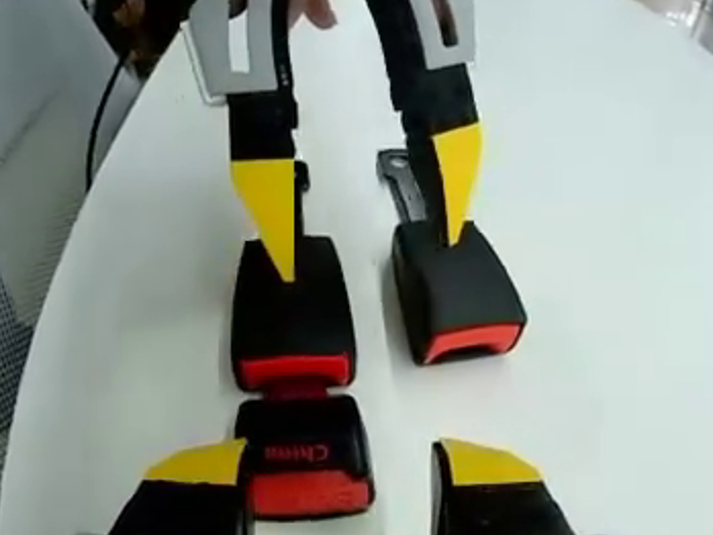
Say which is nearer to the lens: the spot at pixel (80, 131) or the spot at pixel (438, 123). the spot at pixel (438, 123)
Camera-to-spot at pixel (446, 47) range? around 5.5 in
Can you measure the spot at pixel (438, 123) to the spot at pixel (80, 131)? around 10.8 in
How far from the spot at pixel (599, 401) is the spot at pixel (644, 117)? around 15.3 in
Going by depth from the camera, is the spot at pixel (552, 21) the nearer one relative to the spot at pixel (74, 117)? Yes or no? no
